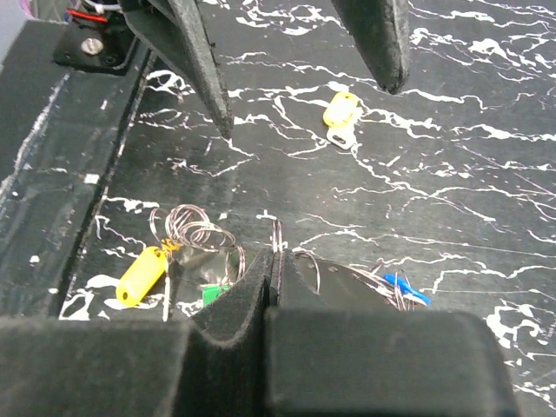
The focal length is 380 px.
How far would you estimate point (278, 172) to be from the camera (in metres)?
0.325

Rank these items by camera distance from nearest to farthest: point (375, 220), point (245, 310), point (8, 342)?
point (8, 342), point (245, 310), point (375, 220)

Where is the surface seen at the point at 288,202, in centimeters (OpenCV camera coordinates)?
(0.9, -0.5, 31.3)

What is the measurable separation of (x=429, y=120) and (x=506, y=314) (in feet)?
0.622

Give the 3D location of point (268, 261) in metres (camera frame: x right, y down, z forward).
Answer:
(-0.003, 0.018, 0.129)

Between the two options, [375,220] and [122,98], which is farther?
[122,98]

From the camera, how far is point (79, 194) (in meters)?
0.308

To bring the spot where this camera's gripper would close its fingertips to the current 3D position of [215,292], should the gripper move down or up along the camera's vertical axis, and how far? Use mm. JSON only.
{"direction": "down", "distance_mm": 41}

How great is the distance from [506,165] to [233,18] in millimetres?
319

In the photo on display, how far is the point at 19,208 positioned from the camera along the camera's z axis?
299 millimetres

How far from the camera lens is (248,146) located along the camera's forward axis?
0.336 m

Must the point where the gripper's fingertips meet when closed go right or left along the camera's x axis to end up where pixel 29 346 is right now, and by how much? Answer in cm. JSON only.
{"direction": "left", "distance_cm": 2.0}

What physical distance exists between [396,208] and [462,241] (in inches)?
2.37

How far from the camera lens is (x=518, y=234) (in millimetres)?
310

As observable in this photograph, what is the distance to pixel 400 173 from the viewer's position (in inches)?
13.08

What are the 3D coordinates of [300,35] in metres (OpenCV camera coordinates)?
(0.024, -0.187, 0.406)

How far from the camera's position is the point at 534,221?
0.317 meters

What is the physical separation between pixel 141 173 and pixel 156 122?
0.176 ft

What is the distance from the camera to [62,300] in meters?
0.269

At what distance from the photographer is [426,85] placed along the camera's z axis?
383mm

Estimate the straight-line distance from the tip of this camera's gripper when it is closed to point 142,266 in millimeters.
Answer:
152

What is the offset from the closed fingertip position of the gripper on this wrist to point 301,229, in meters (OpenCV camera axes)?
(0.020, -0.002, 0.153)

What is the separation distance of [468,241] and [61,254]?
1.050ft

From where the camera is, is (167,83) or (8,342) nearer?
(8,342)

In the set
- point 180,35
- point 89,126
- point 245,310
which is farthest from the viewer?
point 89,126

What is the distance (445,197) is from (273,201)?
5.94 inches

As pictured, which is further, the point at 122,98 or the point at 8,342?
the point at 122,98
